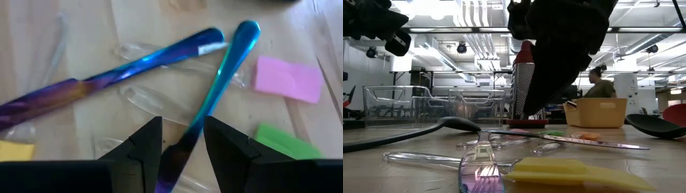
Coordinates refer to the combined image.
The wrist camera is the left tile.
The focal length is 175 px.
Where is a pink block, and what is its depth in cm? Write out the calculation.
Position in the image: (289, 80)
Edge pixels: (255, 72), (320, 87)
Size in the image = √((320 − 255)² + (87 − 72)²) = 67 px
Physical size ≈ 6.0 cm
Depth = focal length × physical size ÷ size in the image = 175 × 6.0 ÷ 67 = 15.7 cm
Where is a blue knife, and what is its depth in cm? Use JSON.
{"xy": [214, 91], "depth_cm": 14.6}
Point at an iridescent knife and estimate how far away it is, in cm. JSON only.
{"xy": [113, 72], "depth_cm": 14.4}
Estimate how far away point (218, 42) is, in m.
0.153
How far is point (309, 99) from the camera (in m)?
0.149
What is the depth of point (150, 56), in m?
0.148
